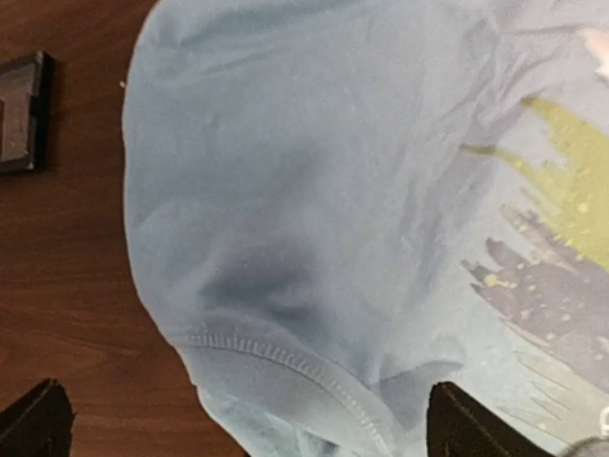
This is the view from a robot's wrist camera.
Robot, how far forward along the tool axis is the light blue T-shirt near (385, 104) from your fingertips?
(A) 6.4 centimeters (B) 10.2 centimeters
(B) 10.2 centimeters
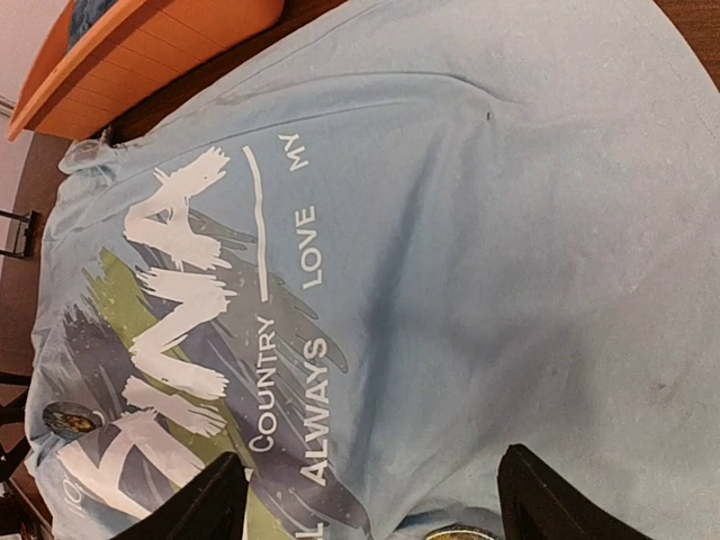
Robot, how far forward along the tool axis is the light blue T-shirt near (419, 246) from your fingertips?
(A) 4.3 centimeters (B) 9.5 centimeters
(B) 9.5 centimeters
